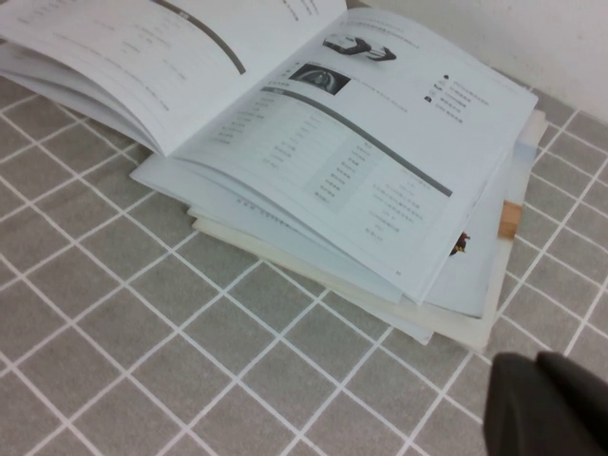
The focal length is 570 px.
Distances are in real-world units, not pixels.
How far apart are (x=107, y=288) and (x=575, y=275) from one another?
0.331 meters

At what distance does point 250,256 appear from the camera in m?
0.393

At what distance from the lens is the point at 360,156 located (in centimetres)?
43.6

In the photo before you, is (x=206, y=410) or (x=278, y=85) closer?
(x=206, y=410)

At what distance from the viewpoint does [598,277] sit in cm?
43.2

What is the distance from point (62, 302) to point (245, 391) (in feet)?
0.407

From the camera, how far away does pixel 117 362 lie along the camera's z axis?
0.333 m

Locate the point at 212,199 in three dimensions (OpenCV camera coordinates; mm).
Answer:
(-63, -29, 402)

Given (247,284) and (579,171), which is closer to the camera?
(247,284)

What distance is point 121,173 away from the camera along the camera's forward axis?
419 millimetres

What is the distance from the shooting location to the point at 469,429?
1.121ft

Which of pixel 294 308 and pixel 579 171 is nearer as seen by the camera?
pixel 294 308

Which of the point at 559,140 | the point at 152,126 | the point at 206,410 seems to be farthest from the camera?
the point at 559,140

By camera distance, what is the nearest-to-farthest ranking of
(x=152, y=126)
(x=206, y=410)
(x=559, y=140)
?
(x=206, y=410)
(x=152, y=126)
(x=559, y=140)

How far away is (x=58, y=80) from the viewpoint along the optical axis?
17.21 inches

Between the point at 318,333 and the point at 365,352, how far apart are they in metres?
0.031

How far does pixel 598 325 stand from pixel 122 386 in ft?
1.041

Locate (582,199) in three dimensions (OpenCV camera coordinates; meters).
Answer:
(0.234, -0.034, 0.486)

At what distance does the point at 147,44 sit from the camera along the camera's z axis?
446 millimetres

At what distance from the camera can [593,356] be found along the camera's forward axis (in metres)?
0.387

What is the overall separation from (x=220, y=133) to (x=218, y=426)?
0.705 feet

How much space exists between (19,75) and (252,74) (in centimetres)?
18.3

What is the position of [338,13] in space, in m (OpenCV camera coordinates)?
(0.035, -0.221, 0.567)
